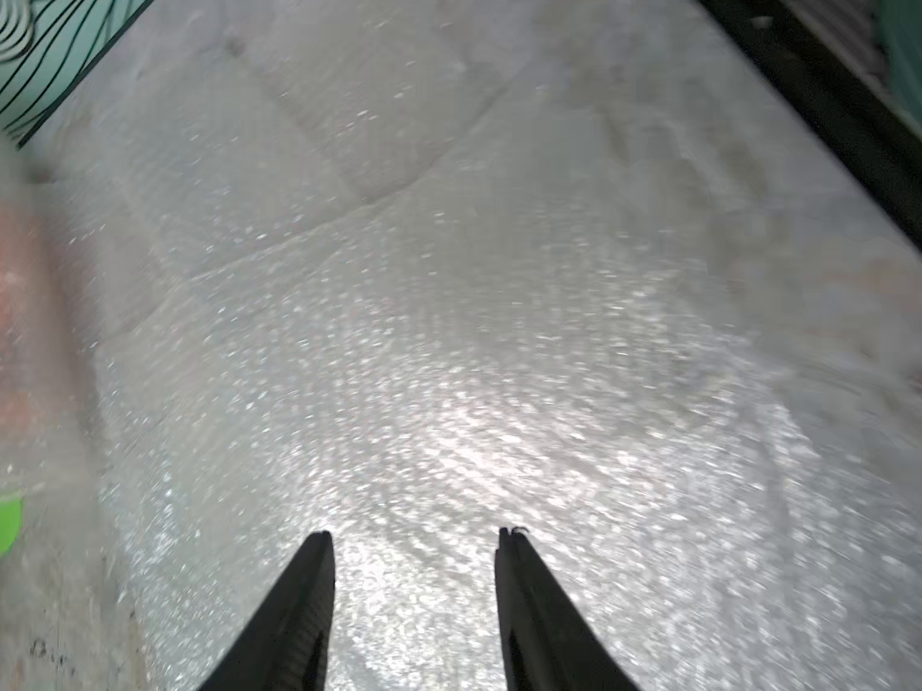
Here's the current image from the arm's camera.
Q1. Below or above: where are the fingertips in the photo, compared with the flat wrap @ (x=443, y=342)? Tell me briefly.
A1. The fingertips appear below the flat wrap @ (x=443, y=342) in the photo.

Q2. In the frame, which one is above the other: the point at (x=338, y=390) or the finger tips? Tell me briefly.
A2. The point at (x=338, y=390) appears above the finger tips in the frame.

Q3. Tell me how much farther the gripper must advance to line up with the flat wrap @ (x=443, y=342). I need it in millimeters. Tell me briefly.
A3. About 154 millimetres along the axis.

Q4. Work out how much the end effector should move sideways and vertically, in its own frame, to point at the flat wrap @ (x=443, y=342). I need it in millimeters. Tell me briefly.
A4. It's 23 millimetres to the right and 31 millimetres down.

